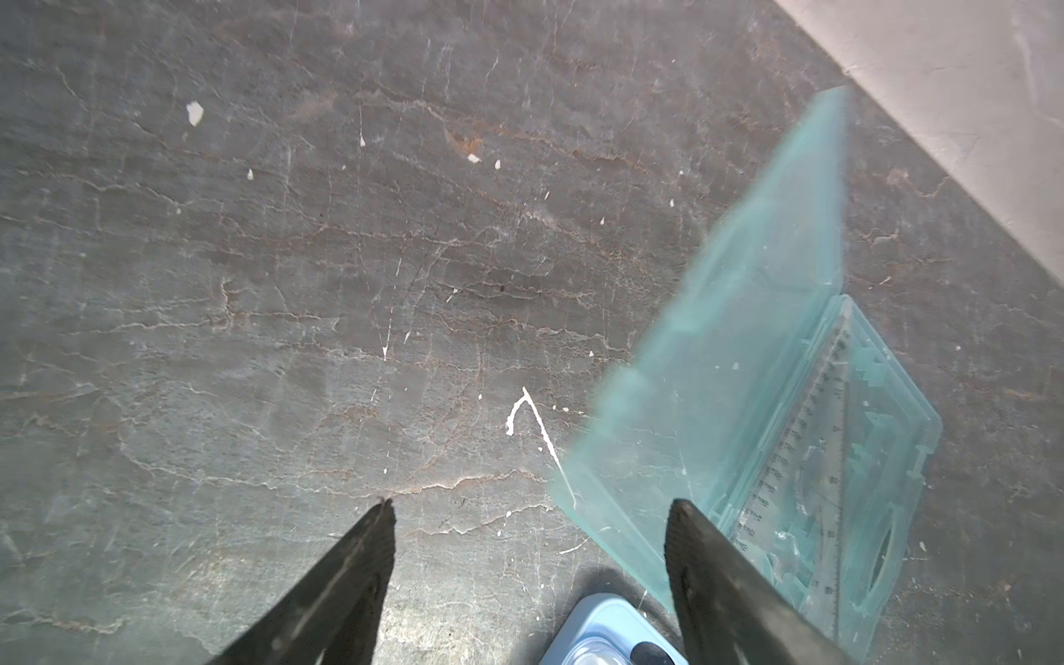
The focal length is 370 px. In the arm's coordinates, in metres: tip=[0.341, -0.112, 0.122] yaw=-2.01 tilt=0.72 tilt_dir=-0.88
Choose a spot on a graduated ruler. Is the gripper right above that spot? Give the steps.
Graduated ruler: pixel (784, 532)
Spot straight below the gripper: (460, 459)
Error right in the image ≈ 0.224 m
Error up in the image ≈ -0.058 m
Image right, in the arm's axes = (cos(yaw), sin(yaw)) = (cos(-2.01), sin(-2.01)) = (-0.425, -0.905)
Image up, in the arm's axes = (-sin(yaw), cos(yaw)) = (0.905, -0.425)
Move = error right * image right + error up * image up = 0.224 * (-0.425, -0.905) + (-0.058) * (0.905, -0.425) = (-0.148, -0.178) m
New position = tip + move = (0.341, -0.112) + (-0.148, -0.178) = (0.193, -0.290) m
Distance to move = sqrt((-0.148)^2 + (-0.178)^2) = 0.231 m
Lined up (within 0.02 m)? 0.231 >= 0.02, so no
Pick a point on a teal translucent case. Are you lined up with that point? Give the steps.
Teal translucent case: pixel (696, 412)
Spot straight below the gripper: (460, 459)
Error right in the image ≈ 0.153 m
Error up in the image ≈ 0.019 m
Image right, in the arm's axes = (cos(yaw), sin(yaw)) = (cos(-2.01), sin(-2.01)) = (-0.425, -0.905)
Image up, in the arm's axes = (-sin(yaw), cos(yaw)) = (0.905, -0.425)
Move = error right * image right + error up * image up = 0.153 * (-0.425, -0.905) + 0.019 * (0.905, -0.425) = (-0.048, -0.147) m
New position = tip + move = (0.341, -0.112) + (-0.048, -0.147) = (0.293, -0.259) m
Distance to move = sqrt((-0.048)^2 + (-0.147)^2) = 0.155 m
Lined up (within 0.02 m)? 0.155 >= 0.02, so no
